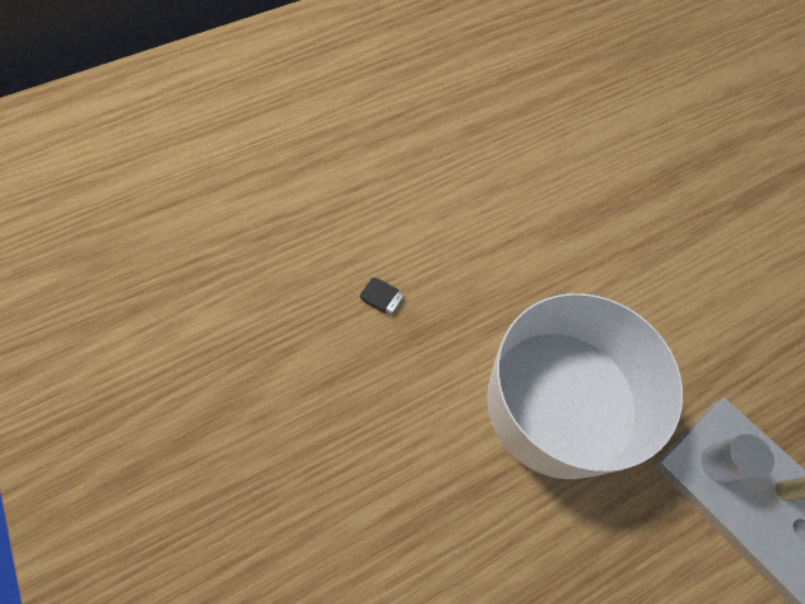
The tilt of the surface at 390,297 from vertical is 83 deg.
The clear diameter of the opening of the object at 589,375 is 14cm.
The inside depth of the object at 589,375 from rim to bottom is 7cm.
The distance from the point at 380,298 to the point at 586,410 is 21cm.
